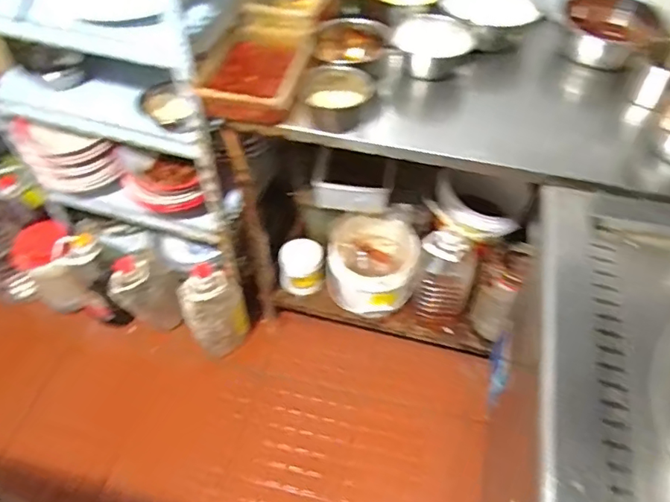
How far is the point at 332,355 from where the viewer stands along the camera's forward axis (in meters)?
1.638

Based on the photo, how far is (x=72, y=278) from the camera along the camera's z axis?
69.39 inches

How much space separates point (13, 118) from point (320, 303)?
0.953 metres

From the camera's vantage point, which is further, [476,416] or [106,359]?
[106,359]

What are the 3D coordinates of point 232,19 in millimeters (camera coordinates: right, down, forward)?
(-220, -496, 1144)

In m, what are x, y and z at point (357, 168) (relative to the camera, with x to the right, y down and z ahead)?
(0.067, -0.242, 1.564)

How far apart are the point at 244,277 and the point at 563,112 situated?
1010 millimetres

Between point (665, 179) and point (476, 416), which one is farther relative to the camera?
point (476, 416)

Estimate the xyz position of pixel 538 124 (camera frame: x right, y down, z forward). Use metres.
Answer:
(0.526, -0.326, 1.360)

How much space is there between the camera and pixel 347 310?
1.585m

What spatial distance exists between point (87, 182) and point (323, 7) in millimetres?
789

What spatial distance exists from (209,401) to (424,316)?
715 millimetres

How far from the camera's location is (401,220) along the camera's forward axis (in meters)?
1.470

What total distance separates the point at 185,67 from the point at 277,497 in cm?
111.5

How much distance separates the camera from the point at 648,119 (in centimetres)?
113.5

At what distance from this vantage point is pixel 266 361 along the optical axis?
1680 mm

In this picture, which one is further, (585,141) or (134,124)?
(134,124)

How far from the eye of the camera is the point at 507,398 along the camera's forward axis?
45.74 inches

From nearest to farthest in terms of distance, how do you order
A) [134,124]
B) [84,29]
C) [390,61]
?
1. [84,29]
2. [390,61]
3. [134,124]

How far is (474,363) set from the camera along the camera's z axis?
1.541 meters

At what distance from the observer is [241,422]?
1603mm

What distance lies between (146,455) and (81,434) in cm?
21.4

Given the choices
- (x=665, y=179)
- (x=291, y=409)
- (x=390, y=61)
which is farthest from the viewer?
(x=291, y=409)
